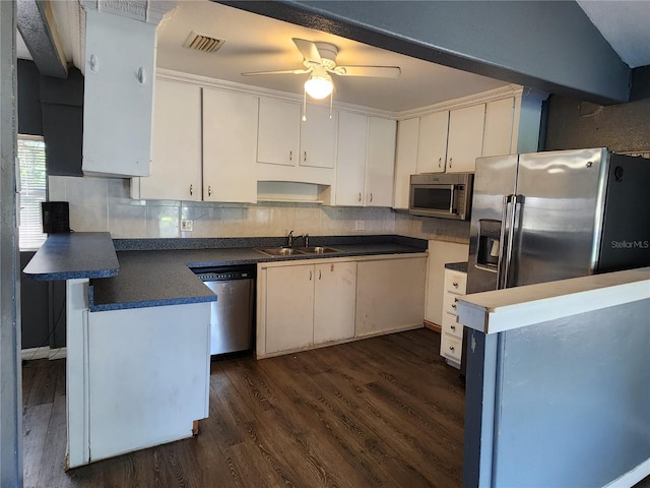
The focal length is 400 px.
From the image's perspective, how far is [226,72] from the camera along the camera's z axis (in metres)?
2.99

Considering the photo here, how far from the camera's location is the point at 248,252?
138 inches

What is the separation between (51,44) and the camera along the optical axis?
2.41 m

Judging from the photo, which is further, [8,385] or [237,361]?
[237,361]

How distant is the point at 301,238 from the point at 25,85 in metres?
2.56

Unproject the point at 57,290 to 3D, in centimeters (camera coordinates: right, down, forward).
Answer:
(-218, 38, 323)

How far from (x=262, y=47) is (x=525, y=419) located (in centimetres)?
235

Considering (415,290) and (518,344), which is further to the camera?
(415,290)

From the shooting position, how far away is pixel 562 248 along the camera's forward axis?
7.50 feet

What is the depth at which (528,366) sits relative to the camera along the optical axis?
1.46 metres

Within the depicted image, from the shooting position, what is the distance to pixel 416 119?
3961 mm

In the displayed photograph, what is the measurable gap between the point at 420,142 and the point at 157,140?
2.40 meters

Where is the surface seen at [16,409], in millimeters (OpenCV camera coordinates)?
(-815, 436, 1049)

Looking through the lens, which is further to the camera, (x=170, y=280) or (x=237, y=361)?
(x=237, y=361)

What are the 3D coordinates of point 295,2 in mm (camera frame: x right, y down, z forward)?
(-100, -805, 1324)

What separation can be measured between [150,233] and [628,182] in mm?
3387

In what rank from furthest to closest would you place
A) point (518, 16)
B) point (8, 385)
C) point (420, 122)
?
1. point (420, 122)
2. point (518, 16)
3. point (8, 385)

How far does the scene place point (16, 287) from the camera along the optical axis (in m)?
1.03

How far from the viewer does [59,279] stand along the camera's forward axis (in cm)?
154

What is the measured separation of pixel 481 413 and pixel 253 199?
259 cm

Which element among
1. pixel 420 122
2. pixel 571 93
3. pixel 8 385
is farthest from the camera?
pixel 420 122

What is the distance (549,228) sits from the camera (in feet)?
7.69

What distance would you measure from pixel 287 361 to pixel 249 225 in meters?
1.31
